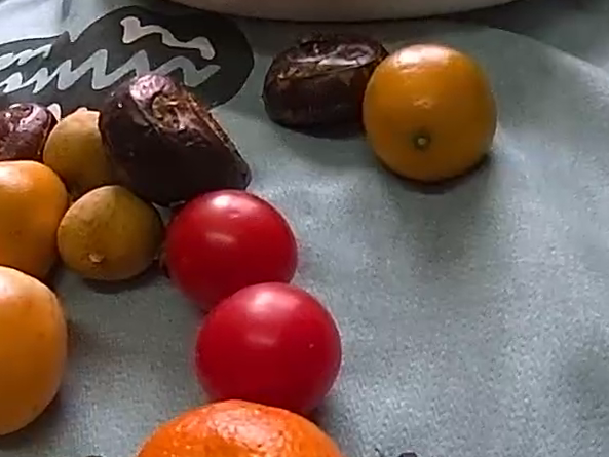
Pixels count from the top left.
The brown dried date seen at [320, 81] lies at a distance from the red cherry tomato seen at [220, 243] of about 2.7 inches.
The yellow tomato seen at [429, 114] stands 1.1 inches high.
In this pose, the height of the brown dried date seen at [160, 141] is 1.3 inches.
